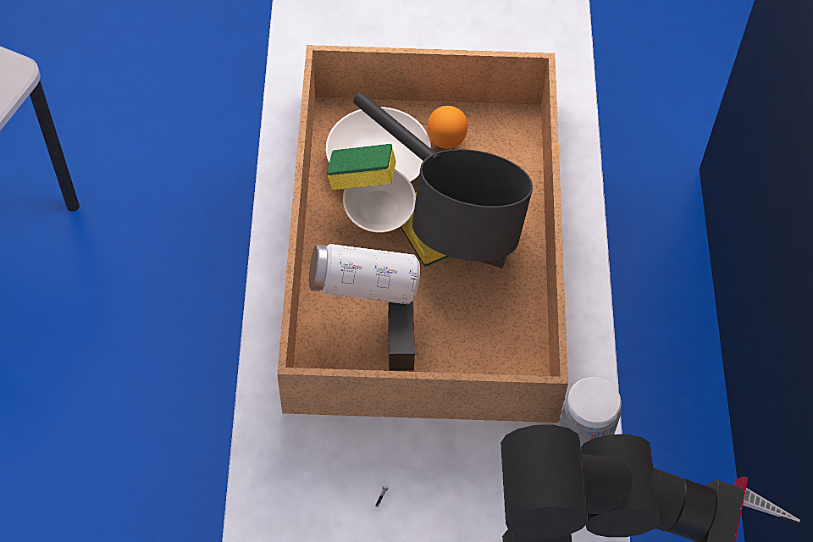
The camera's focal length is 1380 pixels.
Camera distance of the jar at column 364, row 273? Round it. Write numbers in words.
One hundred ninety-six centimetres.

So how far away from us is the bowl at column 381, row 204 in this picture? Round it. Write numbers in words.
Two hundred fifteen centimetres.

What's the depth to the sponge at column 362, row 167? Round it. Write numbers in words.
Two hundred eight centimetres.

Between the surface at column 52, row 484 and the surface at column 541, row 370, what's closest to the camera?
The surface at column 541, row 370.

If I'm looking through this camera, how far away is the surface at column 303, row 172? Round it. Write numbers in words.
Two hundred ten centimetres.

Which is farther away in this picture, the surface at column 219, row 530 or the surface at column 560, row 315?
The surface at column 219, row 530.

I need the actual distance from the jar at column 364, row 273 to the sponge at column 362, row 167, not the on-screen one. Round it. Write numbers in words.
Twenty centimetres.

